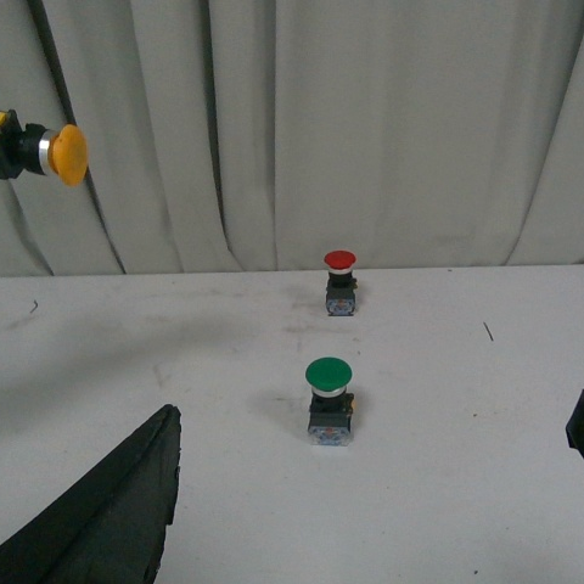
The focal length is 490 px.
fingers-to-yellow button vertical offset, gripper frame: 0.5 centimeters up
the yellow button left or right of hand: left
